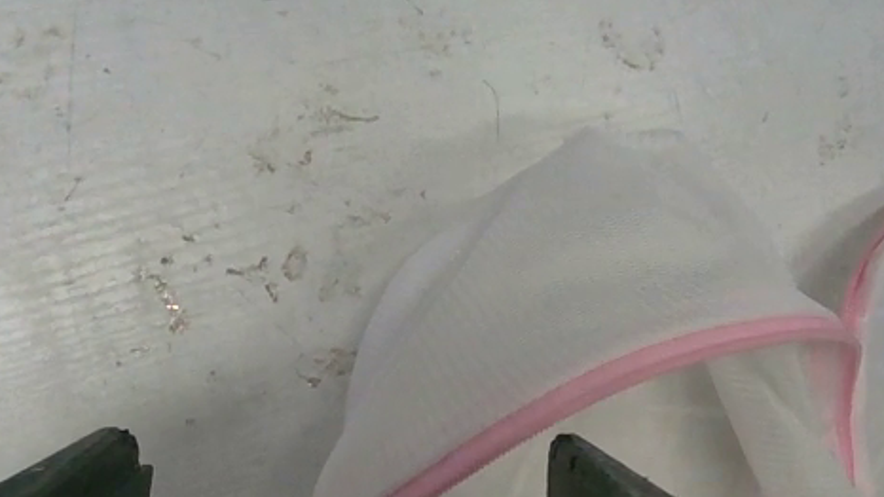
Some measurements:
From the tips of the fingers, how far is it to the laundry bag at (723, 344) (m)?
Around 0.08 m.
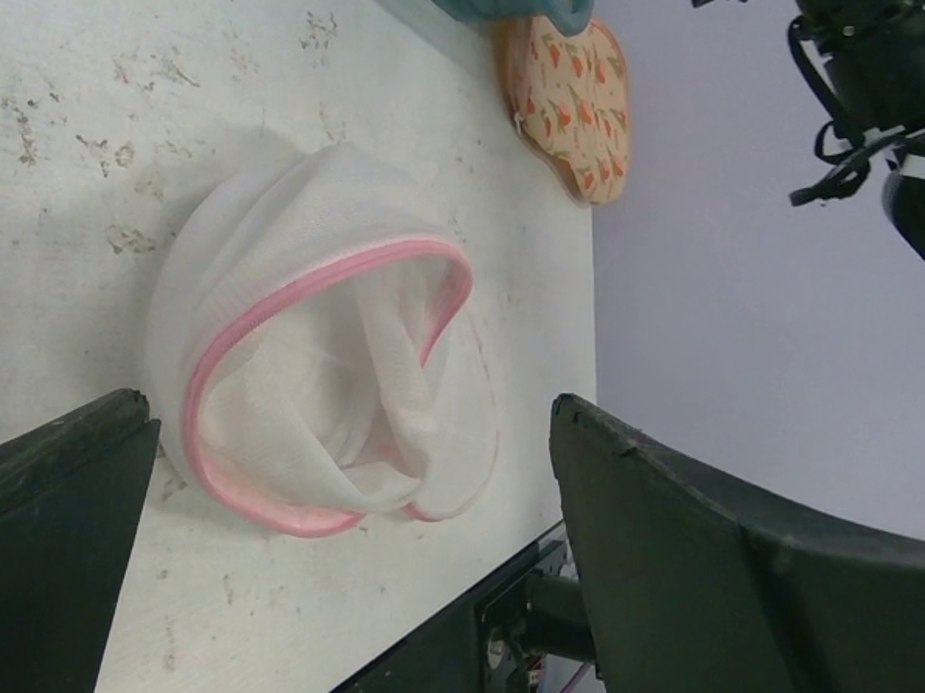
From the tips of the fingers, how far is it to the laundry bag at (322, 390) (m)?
Around 0.20 m.
